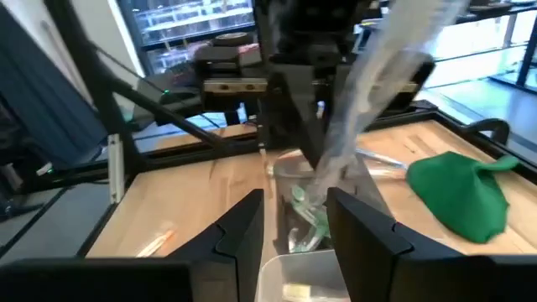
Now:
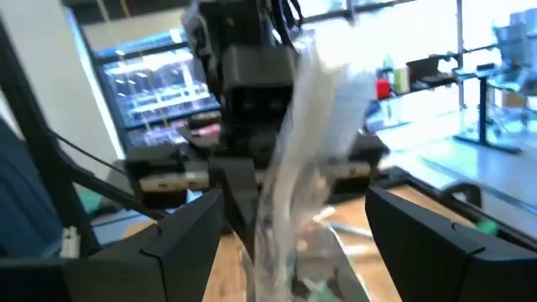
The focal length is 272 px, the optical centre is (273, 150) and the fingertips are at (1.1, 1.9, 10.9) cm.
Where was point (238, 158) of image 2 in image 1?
[298, 65]
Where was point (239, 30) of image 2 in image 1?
out of view
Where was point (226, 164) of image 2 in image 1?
[287, 69]
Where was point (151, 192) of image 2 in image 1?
[213, 93]
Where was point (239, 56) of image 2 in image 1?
out of view
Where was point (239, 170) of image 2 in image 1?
[299, 75]
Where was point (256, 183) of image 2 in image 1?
[314, 89]
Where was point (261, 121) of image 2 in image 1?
[318, 30]
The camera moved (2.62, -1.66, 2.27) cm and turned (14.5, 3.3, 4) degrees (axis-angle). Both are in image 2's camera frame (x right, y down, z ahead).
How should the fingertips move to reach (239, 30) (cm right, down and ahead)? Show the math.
Same point in image 1: out of view, so can't triangulate
Estimated depth ≈ 21.3 cm
Right of the camera = (x - centre x) · depth / focal length = (239 - 273) · 21.3 / 272 = -2.7 cm
Down from the camera = (y - centre y) · depth / focal length = (30 - 150) · 21.3 / 272 = -9.4 cm
From the fingertips = (right, down, depth) - fingertips = (-2.7, -9.4, 21.3) - (1.1, 1.9, 10.9) = (-3.8, -11.3, 10.4) cm
Would closing now pinch that exact spot? no
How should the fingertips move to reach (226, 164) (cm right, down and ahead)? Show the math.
Same point in image 1: (287, 69)
Lens distortion: small
With the camera's turn undone = (287, 69) rotated by (-14.5, -3.3, -4) degrees = (268, 140)
Parallax in x = 268 - 226 = 42 px
Pixels from centre = 268 - 273 = -5 px
Depth = (focal length · move right - pixels from centre · move ahead) / parallax = (272 · 2.62 - (-5) · 2.27) / 42 = (712.64 - (-11.35)) / 42 = 723.99 / 42 = 17.2 cm
Right of the camera = (x - centre x) · depth / focal length = (226 - 273) · 17.2 / 272 = -3.0 cm
Down from the camera = (y - centre y) · depth / focal length = (164 - 150) · 17.2 / 272 = 0.9 cm
From the fingertips = (right, down, depth) - fingertips = (-3.0, 0.9, 17.2) - (1.1, 1.9, 10.9) = (-4.1, -1.0, 6.3) cm
Would closing now pinch that exact spot? no
